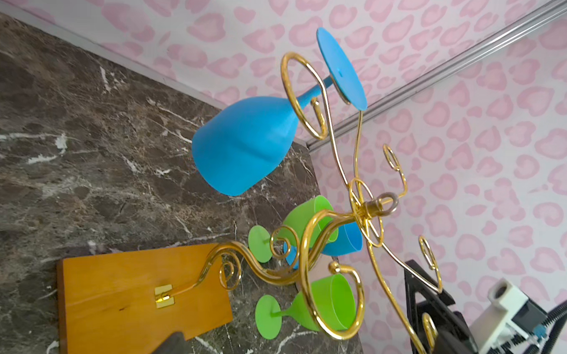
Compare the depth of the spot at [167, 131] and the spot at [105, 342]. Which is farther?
spot at [167, 131]
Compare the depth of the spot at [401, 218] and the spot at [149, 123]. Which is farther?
spot at [401, 218]
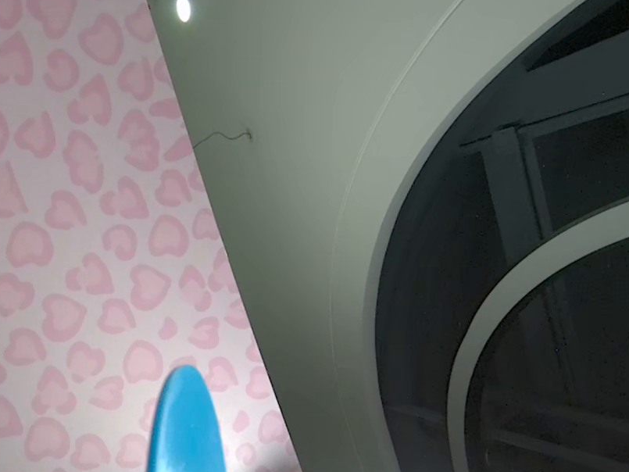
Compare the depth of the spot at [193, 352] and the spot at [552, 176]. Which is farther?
spot at [552, 176]
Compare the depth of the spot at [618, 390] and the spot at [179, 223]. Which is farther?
spot at [618, 390]
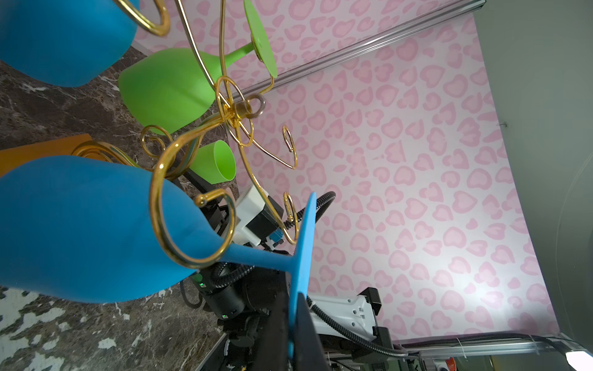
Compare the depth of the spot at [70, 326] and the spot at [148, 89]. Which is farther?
spot at [70, 326]
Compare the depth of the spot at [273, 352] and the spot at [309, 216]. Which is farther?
spot at [309, 216]
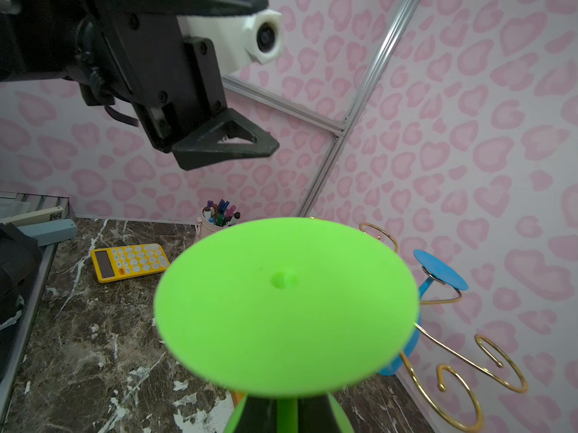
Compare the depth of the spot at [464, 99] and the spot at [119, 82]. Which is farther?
spot at [464, 99]
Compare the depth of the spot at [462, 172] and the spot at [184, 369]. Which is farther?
spot at [462, 172]
